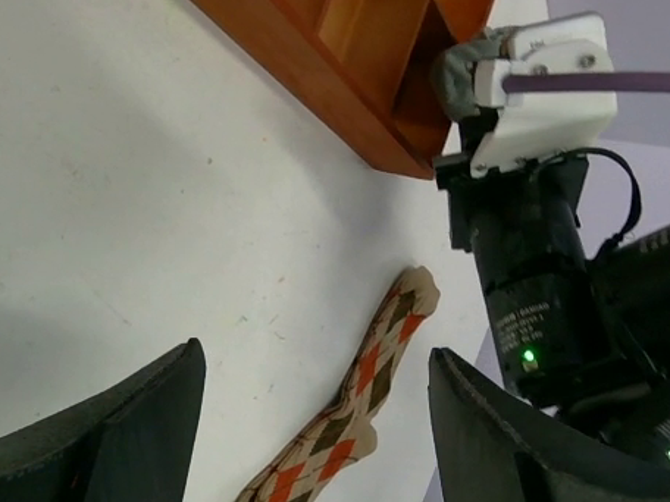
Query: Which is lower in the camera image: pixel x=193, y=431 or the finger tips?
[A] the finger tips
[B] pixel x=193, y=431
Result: [B]
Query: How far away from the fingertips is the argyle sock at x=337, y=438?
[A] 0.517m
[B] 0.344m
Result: [B]
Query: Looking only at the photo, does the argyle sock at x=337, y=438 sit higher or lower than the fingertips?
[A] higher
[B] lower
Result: [B]
